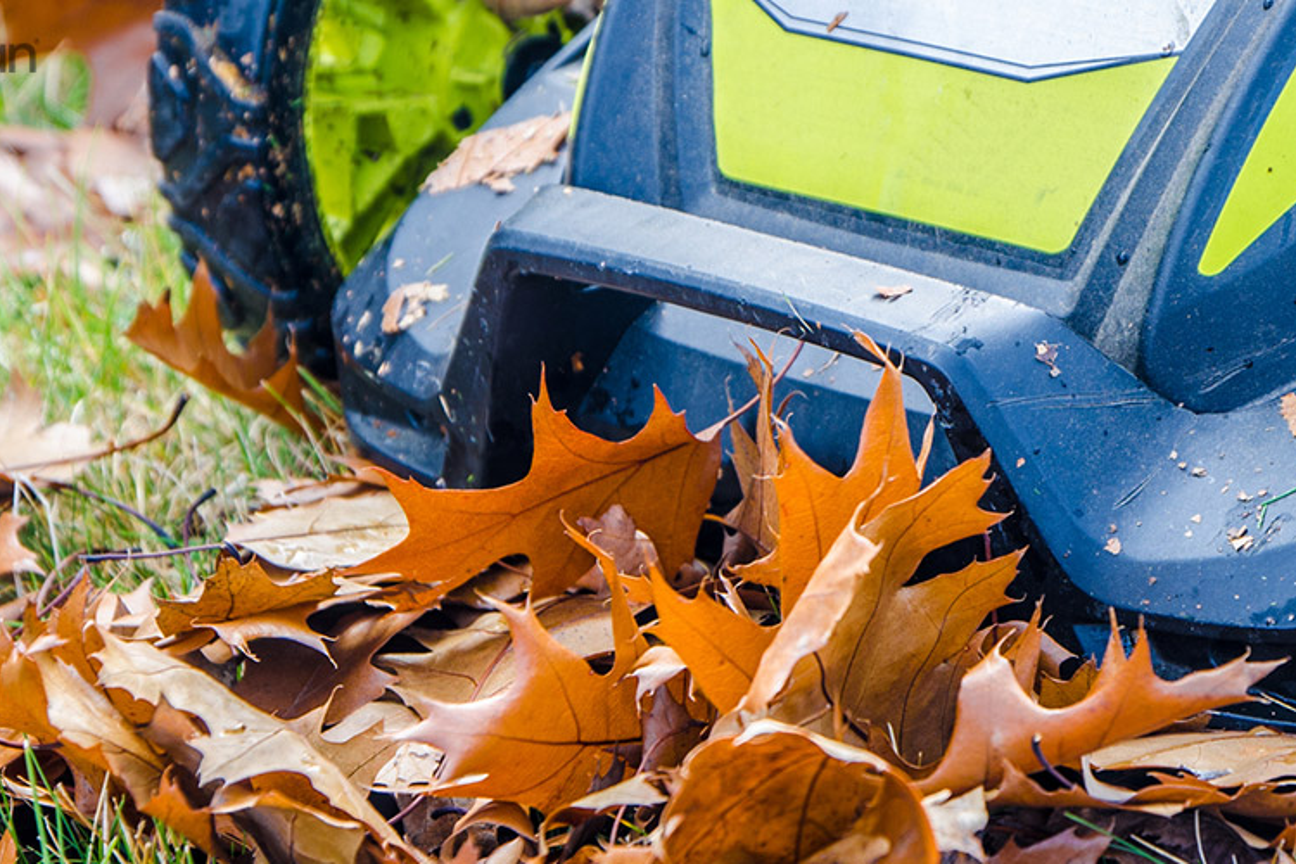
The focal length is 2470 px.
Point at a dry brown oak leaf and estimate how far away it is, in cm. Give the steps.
Position in the image: (552, 505)
Edge pixels: (349, 569), (721, 455)
Size in pixels = sqrt((721 - 349)^2 + (569 - 455)^2) = 389 px
Real size ≈ 10.0 cm
Distance = focal length * real size / size in pixels = 2470 * 10.0 / 389 = 63.5 cm
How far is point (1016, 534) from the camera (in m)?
0.597
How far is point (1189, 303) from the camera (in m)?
0.605
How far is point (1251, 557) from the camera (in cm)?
57.5
